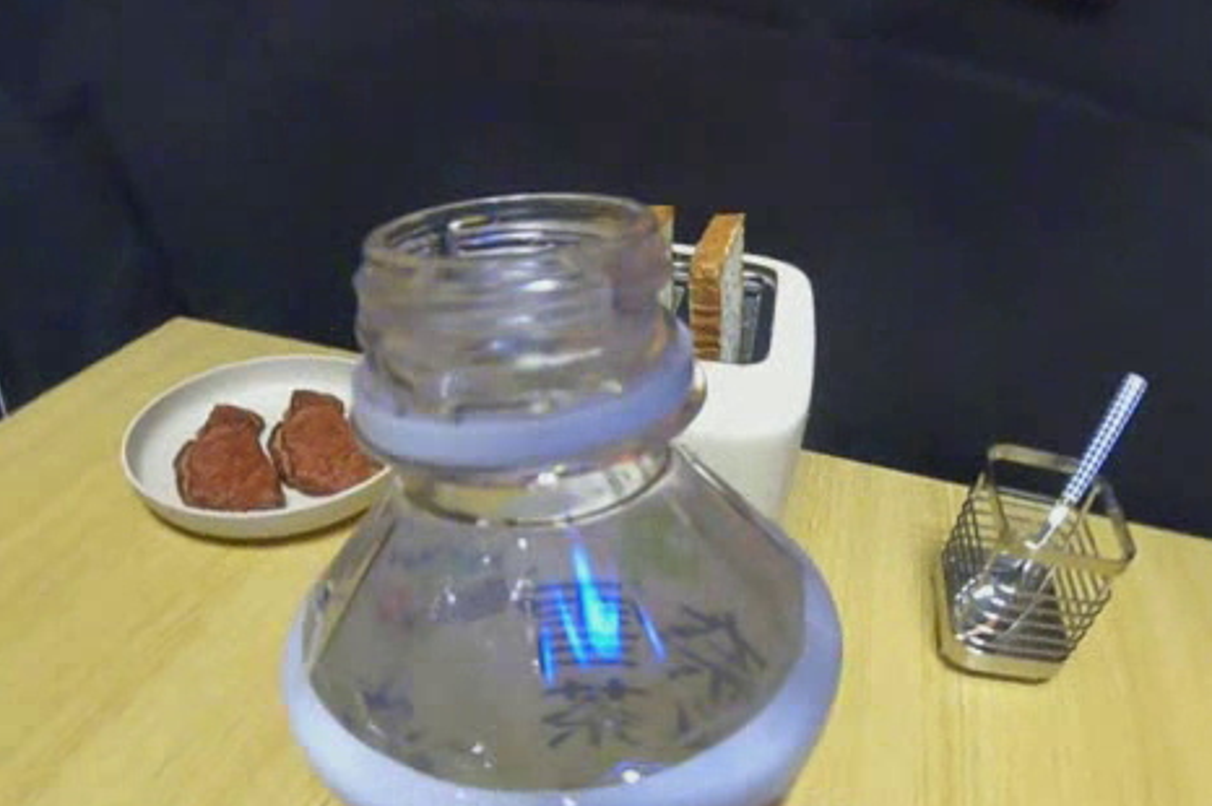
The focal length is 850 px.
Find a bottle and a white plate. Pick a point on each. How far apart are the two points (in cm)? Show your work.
Bottle: pixel (563, 659), depth ≈ 7.7 cm
White plate: pixel (250, 386), depth ≈ 57.9 cm
Gap in the image plane ≈ 26.7 cm
Depth gap = 57.9 - 7.7 = 50.2 cm
Total distance = √(gap in the image plane² + depth gap²) = √(26.7² + 50.2²) = 56.9 cm
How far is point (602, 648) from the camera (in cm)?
7.8
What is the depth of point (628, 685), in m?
0.077
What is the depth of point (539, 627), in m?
0.078
